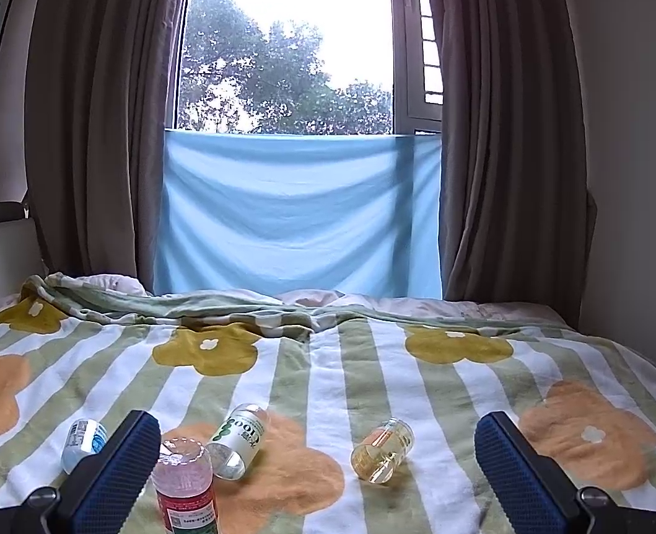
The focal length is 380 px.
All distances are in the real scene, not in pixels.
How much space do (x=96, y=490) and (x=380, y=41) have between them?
1587mm

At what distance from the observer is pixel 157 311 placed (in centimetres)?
93.4

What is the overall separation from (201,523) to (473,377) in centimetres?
53.9

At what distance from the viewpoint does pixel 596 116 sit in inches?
40.83

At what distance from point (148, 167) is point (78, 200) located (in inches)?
11.23

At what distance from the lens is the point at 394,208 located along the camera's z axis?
1389 mm

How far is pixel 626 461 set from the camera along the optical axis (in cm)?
38.0

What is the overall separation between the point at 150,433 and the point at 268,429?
448 millimetres

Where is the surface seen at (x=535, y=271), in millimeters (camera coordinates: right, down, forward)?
(759, 2, 1249)

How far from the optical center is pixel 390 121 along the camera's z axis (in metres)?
1.374

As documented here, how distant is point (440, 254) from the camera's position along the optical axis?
1.332m

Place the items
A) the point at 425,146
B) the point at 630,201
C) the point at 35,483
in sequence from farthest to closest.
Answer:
the point at 425,146
the point at 630,201
the point at 35,483

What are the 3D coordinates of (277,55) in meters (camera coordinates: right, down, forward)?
(-0.187, -0.823, 1.304)

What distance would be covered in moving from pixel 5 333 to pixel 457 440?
99.1 cm

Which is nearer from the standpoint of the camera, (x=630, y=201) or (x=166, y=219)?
(x=630, y=201)

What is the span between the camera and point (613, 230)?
101.1 centimetres

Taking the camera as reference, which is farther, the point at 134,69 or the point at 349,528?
the point at 134,69

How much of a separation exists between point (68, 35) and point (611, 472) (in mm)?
1941

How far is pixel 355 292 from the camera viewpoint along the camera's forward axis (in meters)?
1.423

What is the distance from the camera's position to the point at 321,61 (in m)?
1.319

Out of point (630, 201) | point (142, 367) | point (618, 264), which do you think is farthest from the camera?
point (618, 264)

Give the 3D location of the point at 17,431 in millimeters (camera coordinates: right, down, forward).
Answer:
(-509, 254, 423)
